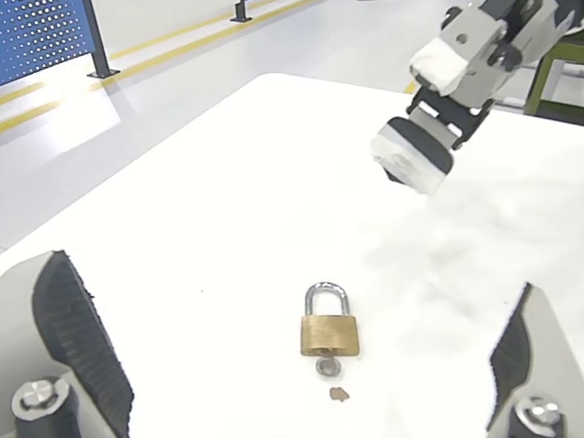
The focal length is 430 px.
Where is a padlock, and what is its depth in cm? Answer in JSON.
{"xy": [327, 335], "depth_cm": 32.8}
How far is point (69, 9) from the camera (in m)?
2.14
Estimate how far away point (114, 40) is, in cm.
249.8
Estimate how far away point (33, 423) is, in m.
0.07
